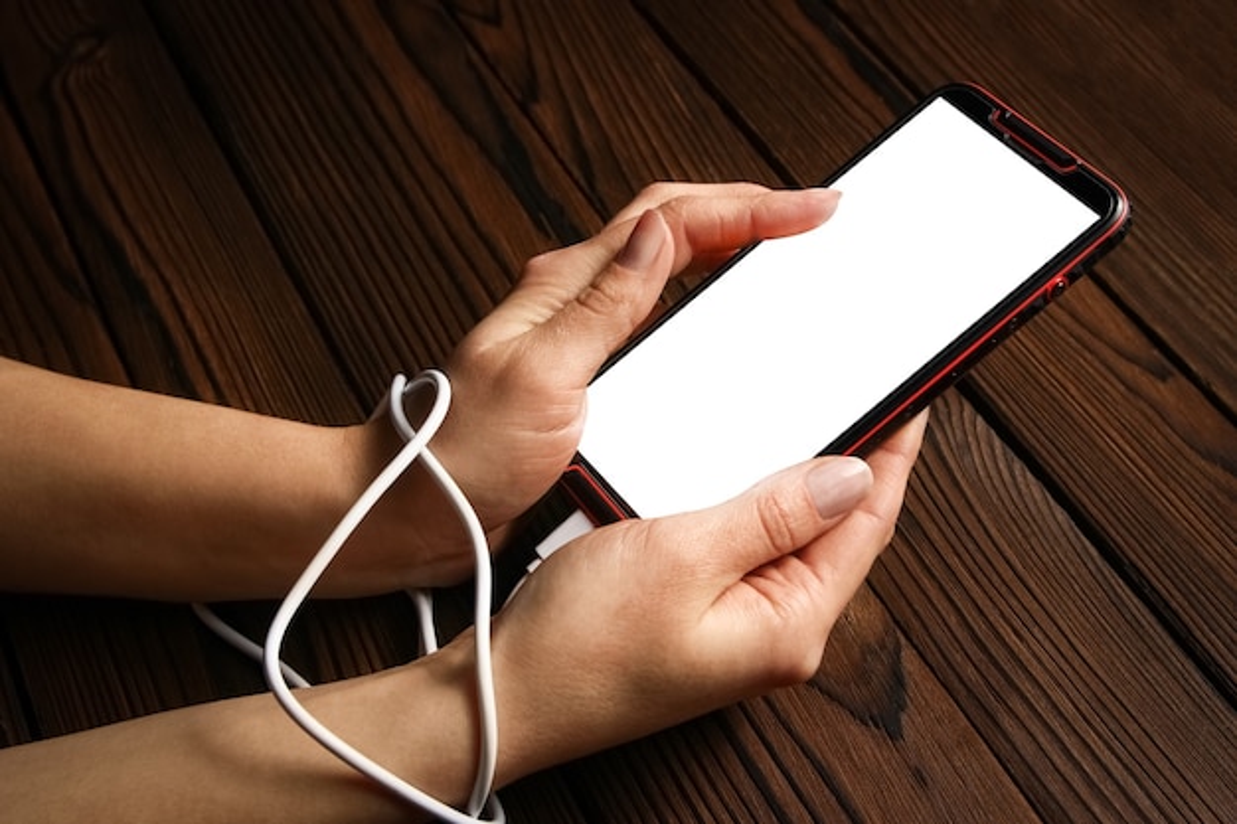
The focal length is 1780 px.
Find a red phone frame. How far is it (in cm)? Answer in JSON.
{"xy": [969, 348], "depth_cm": 41.4}
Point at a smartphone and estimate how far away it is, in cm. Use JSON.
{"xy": [848, 311], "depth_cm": 42.4}
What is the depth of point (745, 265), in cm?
43.4
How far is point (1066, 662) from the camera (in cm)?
41.6
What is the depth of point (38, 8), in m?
0.51
